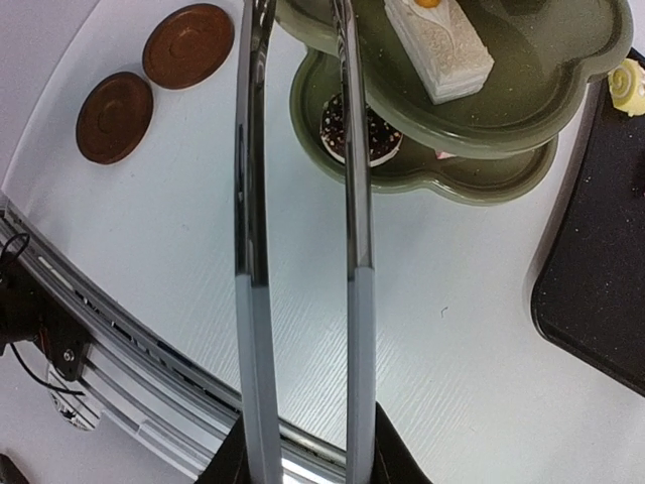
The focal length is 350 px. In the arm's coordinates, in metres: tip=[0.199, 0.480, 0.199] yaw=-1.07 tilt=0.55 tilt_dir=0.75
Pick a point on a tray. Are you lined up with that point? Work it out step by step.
Tray: pixel (595, 282)
Where the gripper would land: (348, 319)
Offset right in the picture ≈ 0.244 m
Offset up in the picture ≈ 0.020 m
Picture right, in the arm's axes = (cos(yaw), sin(yaw)) = (cos(-1.07), sin(-1.07)) = (0.480, -0.877)
Picture up, in the arm's axes = (-sin(yaw), cos(yaw)) = (0.877, 0.480)
Move = offset right · picture right + offset up · picture up = 0.244 · (0.480, -0.877) + 0.020 · (0.877, 0.480) = (0.135, -0.204) m
Goal = tip + move = (0.199, 0.480) + (0.135, -0.204) = (0.334, 0.276) m
Length of the move = √(0.135² + (-0.204)²) = 0.245 m
Lined up (within 0.02 m)? 0.245 ≥ 0.02, so no
